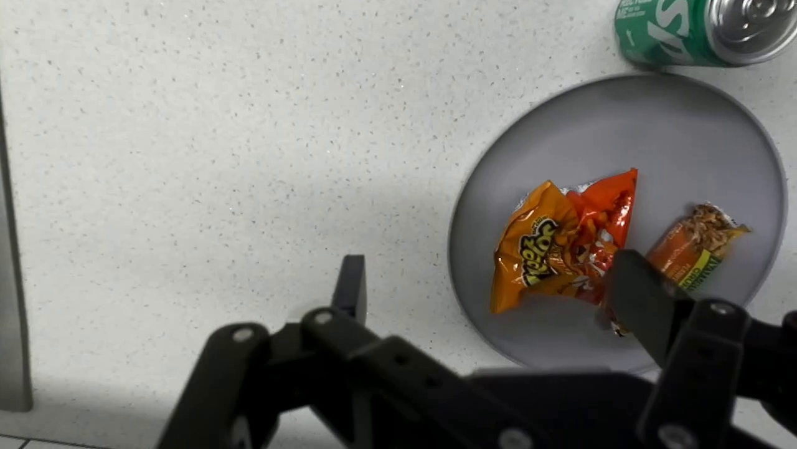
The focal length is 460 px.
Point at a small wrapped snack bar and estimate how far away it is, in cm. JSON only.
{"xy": [685, 255], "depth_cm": 36.0}
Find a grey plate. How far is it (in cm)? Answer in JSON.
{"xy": [672, 125], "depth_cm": 34.0}
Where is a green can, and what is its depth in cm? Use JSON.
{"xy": [666, 31], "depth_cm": 26.3}
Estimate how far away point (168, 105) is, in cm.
33.8
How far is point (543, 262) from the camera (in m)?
0.328
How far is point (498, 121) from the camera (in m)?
0.341
